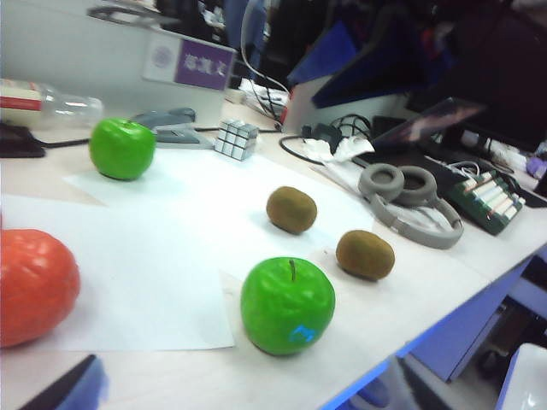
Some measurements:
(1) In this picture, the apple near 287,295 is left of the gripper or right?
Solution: The apple near 287,295? right.
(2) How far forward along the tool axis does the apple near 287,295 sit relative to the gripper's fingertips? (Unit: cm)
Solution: 16.4 cm in the pointing direction.
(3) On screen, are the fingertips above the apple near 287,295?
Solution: No.
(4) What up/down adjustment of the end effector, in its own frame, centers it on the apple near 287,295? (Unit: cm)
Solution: It's 12.6 cm down in the gripper's frame.
